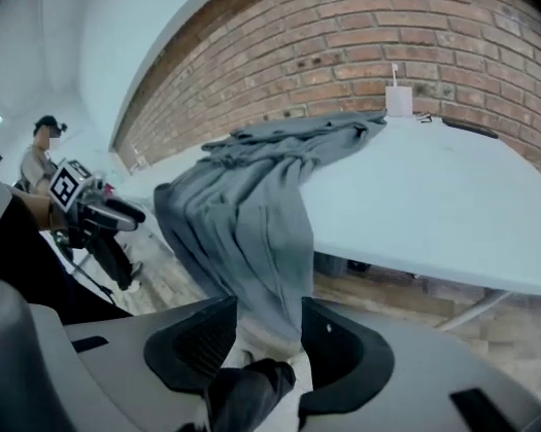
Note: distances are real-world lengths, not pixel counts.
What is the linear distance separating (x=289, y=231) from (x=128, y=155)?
3097mm

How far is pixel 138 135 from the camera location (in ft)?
4.35

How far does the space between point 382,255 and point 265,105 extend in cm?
75.3

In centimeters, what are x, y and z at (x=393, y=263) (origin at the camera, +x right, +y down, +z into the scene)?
(8.2, 3.1, 8.5)

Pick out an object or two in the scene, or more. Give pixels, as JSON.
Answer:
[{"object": "hanging garment", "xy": [247, 210]}]

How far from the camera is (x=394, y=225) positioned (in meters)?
0.10

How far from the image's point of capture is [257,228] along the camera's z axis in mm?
131

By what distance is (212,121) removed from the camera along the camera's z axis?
2.646 ft

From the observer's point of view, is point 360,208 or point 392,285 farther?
point 392,285

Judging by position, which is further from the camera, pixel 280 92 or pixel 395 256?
pixel 280 92

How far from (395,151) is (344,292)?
2.531ft

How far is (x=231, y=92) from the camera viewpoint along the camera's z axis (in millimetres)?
638

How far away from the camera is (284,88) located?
53.5 cm

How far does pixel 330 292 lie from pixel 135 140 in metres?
2.50

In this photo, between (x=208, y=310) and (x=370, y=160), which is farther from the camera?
(x=370, y=160)

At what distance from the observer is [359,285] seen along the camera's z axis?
0.73 meters

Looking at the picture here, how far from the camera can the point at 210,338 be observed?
6.4cm

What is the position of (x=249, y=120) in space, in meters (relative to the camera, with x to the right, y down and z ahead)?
(-0.099, -0.474, 0.705)
